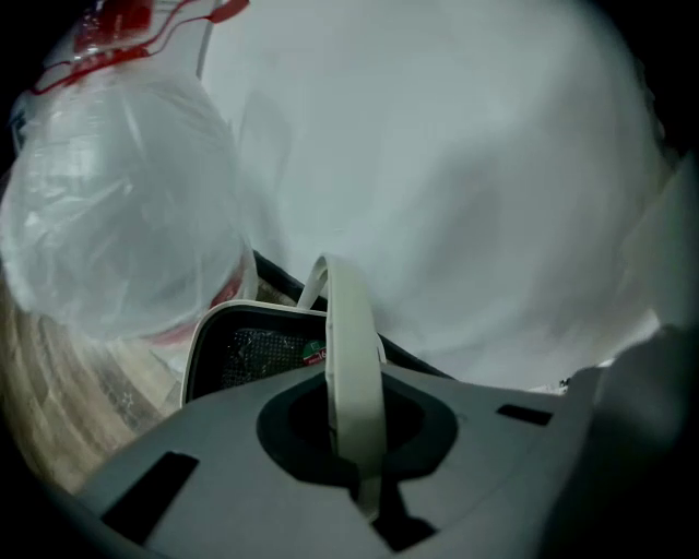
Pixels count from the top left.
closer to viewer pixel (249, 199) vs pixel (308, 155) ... pixel (308, 155)
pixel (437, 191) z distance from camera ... 16.5cm
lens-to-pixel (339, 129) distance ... 15.6cm
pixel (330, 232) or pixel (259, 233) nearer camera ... pixel (330, 232)
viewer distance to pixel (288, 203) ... 26.0cm
